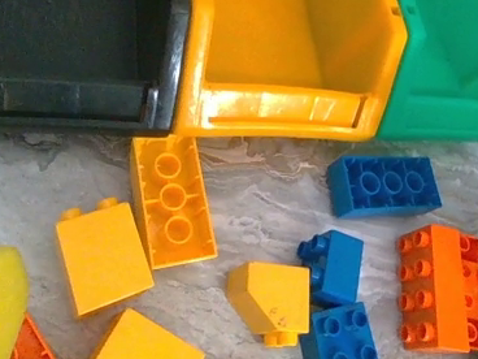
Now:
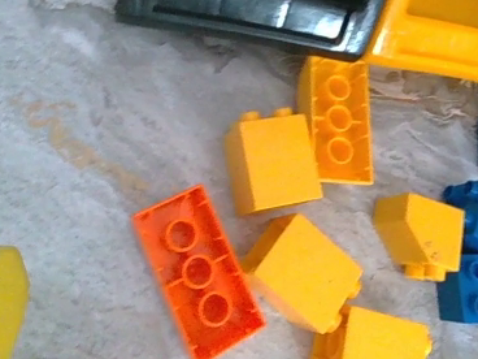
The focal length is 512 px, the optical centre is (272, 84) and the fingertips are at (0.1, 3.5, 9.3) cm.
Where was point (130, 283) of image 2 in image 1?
out of view
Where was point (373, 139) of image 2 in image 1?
[217, 210]
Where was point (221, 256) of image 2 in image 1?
out of view
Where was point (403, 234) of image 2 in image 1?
[251, 305]
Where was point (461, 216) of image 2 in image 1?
[307, 274]
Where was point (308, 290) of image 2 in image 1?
out of view
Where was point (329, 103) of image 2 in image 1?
[160, 183]
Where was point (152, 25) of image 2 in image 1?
out of view
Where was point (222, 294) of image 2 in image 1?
out of view
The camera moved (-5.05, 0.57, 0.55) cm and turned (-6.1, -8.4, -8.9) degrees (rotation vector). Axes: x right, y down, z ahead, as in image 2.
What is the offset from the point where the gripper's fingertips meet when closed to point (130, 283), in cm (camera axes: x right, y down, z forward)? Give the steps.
Match in image 1: out of view, so can't triangulate
Depth by eye ~ 21.5 cm
Right of the camera = (x - centre x) * depth / focal length = (130 - 272) * 21.5 / 512 = -6.0 cm
Down from the camera = (y - centre y) * depth / focal length = (283 - 84) * 21.5 / 512 = 8.4 cm
From the fingertips = (right, down, depth) - fingertips = (-6.0, 8.4, 21.5) - (0.1, 3.5, 9.3) = (-6.1, 4.9, 12.2) cm
Would the fingertips close on that exact spot? no
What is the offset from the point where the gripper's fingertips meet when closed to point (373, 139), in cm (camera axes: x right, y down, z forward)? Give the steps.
Match in image 1: (217, 210)
Lens distortion: small
Corrected for the turn = (217, 210) rotated by (6.1, 8.4, 8.9) degrees = (278, 149)
Disparity in x = 278 - 373 = -95 px
Pixels from centre = 278 - 272 = 6 px
Depth = (focal length * move right - pixels from centre * move ahead) / disparity = (512 * (-5.05) - 6 * 0.55) / (-95) = (-2585.6 - 3.3) / (-95) = -2588.9 / (-95) = 27.3 cm
Right of the camera = (x - centre x) * depth / focal length = (373 - 272) * 27.3 / 512 = 5.4 cm
Down from the camera = (y - centre y) * depth / focal length = (139 - 84) * 27.3 / 512 = 2.9 cm
From the fingertips = (right, down, depth) - fingertips = (5.4, 2.9, 27.3) - (0.1, 3.5, 9.3) = (5.3, -0.6, 18.0) cm
Would the fingertips close on that exact spot? no
